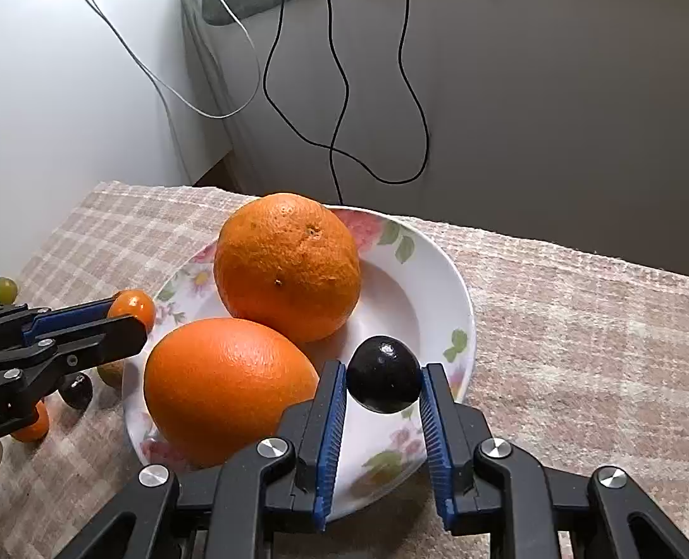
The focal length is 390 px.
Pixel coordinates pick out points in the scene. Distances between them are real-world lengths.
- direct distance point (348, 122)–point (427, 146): 12 cm.
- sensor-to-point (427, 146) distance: 52 cm.
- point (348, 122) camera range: 53 cm.
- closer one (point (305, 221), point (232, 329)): Point (232, 329).
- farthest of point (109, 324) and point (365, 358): Point (109, 324).
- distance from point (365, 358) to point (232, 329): 6 cm.
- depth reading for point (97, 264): 32 cm.
